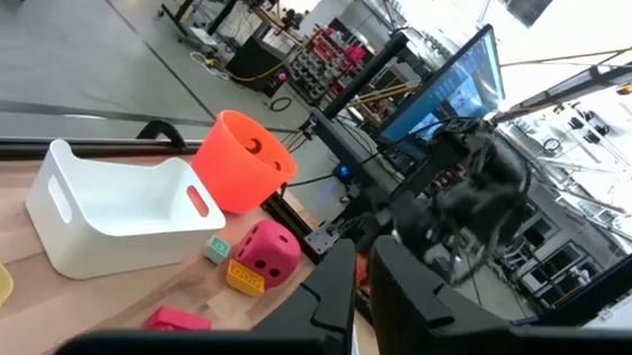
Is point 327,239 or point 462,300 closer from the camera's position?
point 462,300

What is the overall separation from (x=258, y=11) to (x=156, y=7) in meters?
1.24

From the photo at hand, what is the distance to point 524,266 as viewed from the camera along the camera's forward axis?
182.01 inches

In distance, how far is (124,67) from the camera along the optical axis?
295.3 cm

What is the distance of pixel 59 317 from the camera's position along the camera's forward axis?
0.35 m

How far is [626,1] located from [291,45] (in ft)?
11.42

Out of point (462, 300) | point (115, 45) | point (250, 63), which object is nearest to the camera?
point (462, 300)

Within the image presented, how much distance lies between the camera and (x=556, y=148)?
444.6 cm

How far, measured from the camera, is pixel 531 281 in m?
4.59

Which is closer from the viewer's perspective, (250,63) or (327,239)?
(327,239)

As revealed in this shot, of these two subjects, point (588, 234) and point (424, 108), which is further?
point (588, 234)

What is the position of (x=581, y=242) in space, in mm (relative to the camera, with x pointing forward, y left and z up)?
(4355, -3302, -802)

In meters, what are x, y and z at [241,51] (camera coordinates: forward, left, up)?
(4.406, 0.886, 1.503)

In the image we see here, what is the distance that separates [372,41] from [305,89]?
3.486 ft

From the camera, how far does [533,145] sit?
4558 millimetres

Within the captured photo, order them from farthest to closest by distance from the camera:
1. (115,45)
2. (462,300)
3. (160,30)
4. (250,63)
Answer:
(250,63), (160,30), (115,45), (462,300)

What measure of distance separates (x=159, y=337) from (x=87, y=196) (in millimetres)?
512

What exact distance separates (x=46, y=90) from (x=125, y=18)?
1.85 meters

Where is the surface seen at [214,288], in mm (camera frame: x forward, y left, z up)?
(519, 145, -158)

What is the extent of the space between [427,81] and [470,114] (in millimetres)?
388

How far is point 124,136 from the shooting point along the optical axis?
230.1 cm

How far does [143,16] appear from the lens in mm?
4021

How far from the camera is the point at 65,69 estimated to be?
2381mm
